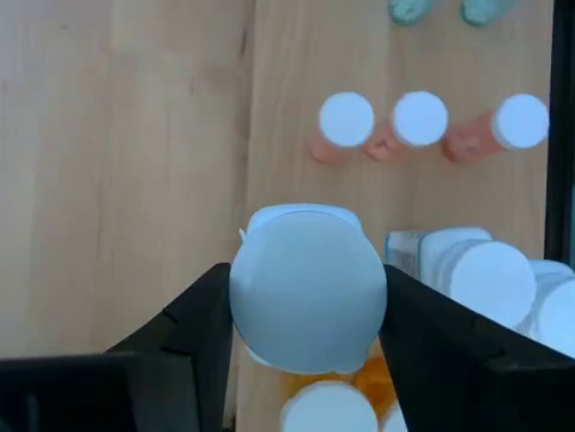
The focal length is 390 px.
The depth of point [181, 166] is 283 millimetres.
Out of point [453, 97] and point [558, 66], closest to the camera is point [453, 97].
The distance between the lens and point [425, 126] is 190 millimetres.
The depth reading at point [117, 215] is 277 millimetres.
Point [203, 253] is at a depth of 283 millimetres.
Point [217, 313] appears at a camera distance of 79 millimetres.
